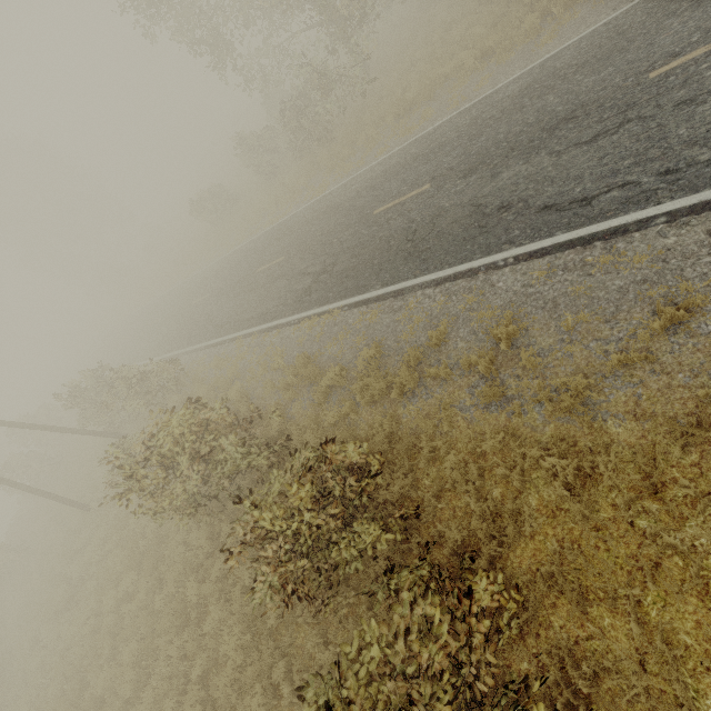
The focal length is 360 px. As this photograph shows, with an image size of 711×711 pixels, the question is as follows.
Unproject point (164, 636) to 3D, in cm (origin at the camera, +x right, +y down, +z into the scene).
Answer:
(-459, 676, 856)

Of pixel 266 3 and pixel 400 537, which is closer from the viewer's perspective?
pixel 400 537

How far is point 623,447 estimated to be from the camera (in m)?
5.02

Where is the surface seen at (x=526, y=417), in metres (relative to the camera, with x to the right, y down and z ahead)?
(2.88, 1.04, 6.01)

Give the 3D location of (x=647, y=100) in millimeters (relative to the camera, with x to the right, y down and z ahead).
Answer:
(5800, -5071, 7070)

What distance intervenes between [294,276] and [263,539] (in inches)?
412

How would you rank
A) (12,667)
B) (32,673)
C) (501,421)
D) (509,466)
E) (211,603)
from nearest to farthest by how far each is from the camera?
1. (509,466)
2. (501,421)
3. (211,603)
4. (32,673)
5. (12,667)

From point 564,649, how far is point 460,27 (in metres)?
20.5

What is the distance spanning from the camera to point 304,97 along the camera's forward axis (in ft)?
65.3

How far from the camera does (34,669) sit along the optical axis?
12.5m

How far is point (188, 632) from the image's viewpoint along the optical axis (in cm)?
865

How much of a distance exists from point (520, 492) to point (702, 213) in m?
5.27

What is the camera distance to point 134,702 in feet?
29.5

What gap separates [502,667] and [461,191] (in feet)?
32.5

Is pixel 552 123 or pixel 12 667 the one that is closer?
pixel 552 123

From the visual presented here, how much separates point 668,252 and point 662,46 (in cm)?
536

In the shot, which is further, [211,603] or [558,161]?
[211,603]

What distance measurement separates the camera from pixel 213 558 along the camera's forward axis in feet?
31.6

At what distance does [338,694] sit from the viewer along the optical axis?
140 inches

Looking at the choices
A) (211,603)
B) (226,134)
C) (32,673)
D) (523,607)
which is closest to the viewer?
(523,607)

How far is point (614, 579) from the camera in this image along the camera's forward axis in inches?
176

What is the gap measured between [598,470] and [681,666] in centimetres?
204
